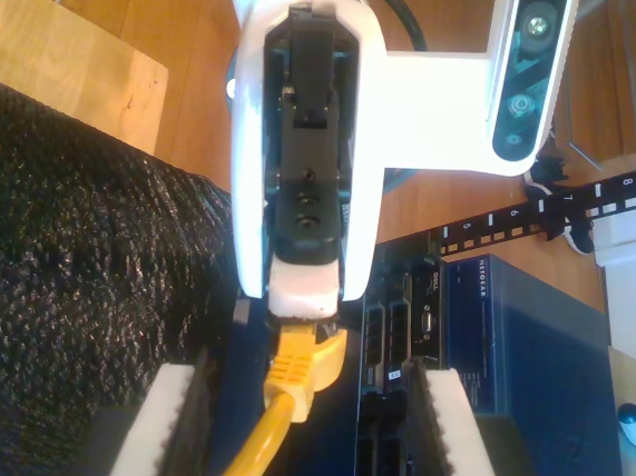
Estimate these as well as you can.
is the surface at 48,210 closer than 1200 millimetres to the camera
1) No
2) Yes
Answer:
2)
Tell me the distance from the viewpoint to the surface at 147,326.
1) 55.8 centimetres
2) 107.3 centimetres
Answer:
1)
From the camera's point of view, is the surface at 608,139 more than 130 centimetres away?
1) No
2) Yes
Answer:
2)
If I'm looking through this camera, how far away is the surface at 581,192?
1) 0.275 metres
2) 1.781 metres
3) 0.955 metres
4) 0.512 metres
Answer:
4)
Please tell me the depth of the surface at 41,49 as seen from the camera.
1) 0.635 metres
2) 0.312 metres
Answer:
1)
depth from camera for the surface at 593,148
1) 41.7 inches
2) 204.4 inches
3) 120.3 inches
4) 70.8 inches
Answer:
3)
